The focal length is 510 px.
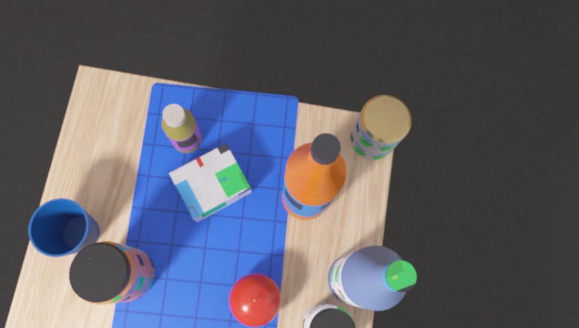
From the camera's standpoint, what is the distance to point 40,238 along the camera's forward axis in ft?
2.354

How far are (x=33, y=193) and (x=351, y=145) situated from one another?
1.072 metres

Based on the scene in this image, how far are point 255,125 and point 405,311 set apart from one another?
863mm

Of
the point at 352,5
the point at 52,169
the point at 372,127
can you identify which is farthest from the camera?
the point at 352,5

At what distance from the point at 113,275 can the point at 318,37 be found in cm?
117.0

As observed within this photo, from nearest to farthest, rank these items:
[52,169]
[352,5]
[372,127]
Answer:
[372,127]
[52,169]
[352,5]

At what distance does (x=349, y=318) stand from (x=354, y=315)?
0.110 metres

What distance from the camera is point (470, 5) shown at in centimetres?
167.2

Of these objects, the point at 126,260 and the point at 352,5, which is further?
the point at 352,5

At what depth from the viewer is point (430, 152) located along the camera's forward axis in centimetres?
155.0

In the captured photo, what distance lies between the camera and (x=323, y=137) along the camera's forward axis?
521mm

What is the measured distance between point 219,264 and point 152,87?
1.024ft

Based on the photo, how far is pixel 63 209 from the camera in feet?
2.446

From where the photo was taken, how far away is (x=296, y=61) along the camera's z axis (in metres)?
1.602

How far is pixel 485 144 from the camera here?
1563 millimetres

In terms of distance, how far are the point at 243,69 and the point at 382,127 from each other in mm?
936

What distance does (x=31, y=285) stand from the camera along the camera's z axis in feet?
2.510

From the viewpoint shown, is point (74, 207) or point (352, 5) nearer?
point (74, 207)

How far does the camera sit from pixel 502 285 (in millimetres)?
1467

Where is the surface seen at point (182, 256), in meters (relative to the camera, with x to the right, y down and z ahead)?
(-0.165, 0.143, 0.783)

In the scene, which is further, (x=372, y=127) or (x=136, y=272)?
(x=372, y=127)

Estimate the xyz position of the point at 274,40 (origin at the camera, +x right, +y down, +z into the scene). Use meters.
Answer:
(-0.047, -0.392, 1.616)

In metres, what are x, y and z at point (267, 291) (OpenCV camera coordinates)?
(-0.031, 0.179, 0.713)
